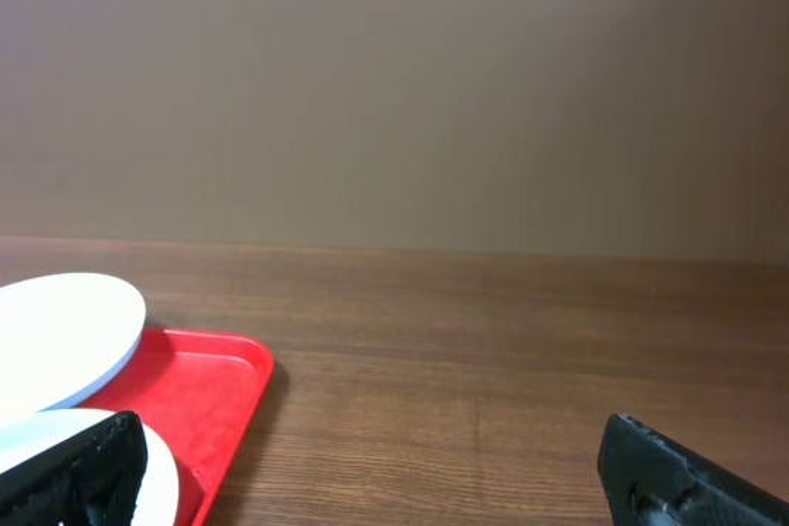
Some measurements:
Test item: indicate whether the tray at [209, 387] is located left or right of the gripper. Left
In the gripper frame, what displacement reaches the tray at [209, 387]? Left: 13.0 centimeters, down: 17.4 centimeters and forward: 22.4 centimeters
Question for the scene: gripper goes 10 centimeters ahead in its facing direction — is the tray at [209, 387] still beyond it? Yes
